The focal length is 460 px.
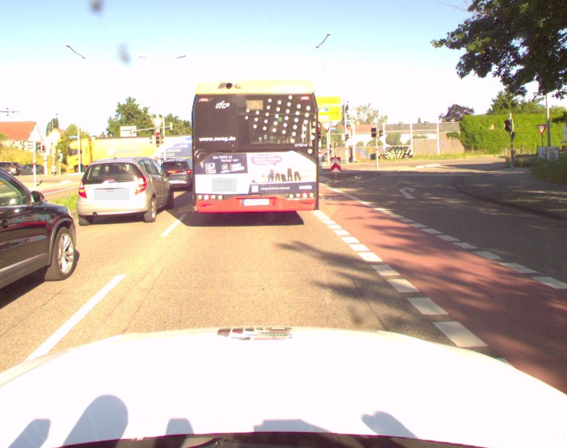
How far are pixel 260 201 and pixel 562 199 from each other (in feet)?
27.0

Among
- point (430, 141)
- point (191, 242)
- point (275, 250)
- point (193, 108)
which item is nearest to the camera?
point (275, 250)

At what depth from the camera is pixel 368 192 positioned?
17444 mm

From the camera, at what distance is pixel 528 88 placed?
1715 centimetres

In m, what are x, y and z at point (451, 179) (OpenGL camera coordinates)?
(8.09, 2.20, -23.01)

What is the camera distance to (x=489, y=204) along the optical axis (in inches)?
532

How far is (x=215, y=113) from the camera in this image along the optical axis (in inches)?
352

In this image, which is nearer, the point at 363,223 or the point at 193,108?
the point at 193,108

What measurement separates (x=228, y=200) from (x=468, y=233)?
4549 mm

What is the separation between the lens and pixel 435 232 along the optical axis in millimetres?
9026

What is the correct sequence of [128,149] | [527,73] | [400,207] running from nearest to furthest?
[400,207]
[527,73]
[128,149]

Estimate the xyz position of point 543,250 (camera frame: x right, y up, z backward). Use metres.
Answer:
(3.92, -0.35, -7.48)

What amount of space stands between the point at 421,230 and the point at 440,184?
12469 millimetres

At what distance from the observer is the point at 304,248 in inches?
297

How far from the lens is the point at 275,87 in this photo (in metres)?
8.92

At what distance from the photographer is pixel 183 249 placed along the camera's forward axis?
24.8 ft

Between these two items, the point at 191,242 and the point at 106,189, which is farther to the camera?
the point at 106,189

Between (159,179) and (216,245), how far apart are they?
14.4ft

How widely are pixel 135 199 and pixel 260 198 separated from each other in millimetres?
3031

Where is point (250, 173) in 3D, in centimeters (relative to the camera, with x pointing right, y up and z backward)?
(-69, 100, -910)

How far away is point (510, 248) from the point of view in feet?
25.0

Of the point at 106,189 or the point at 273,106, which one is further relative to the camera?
the point at 106,189

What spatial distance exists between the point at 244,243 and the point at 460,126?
216 ft
